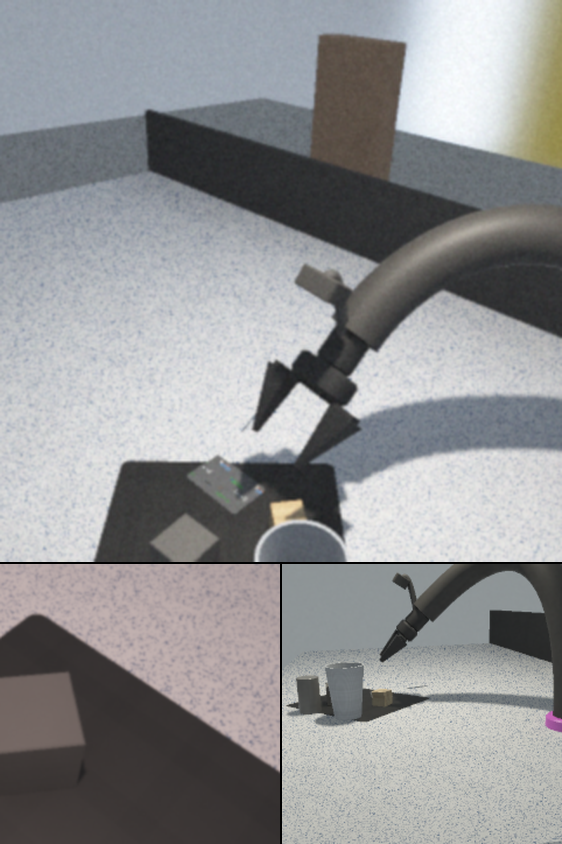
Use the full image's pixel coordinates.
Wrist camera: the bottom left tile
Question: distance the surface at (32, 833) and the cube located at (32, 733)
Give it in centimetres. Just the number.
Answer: 6.1

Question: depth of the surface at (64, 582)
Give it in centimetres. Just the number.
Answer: 41.1

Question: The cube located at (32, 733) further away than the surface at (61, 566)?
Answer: No

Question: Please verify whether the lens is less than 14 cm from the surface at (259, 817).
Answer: No

